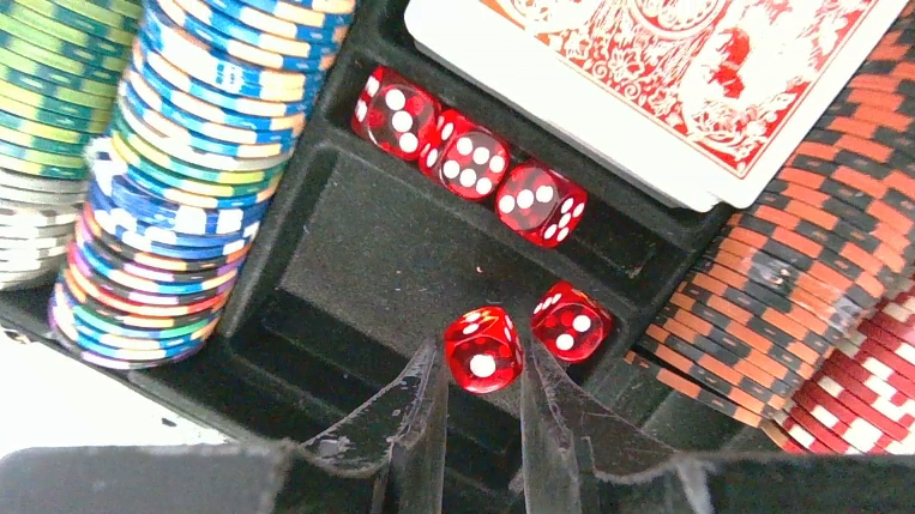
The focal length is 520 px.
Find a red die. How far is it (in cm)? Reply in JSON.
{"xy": [483, 350], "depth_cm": 13.5}
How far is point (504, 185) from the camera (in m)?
0.134
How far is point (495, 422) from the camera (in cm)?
17.4
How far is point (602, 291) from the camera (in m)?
0.141
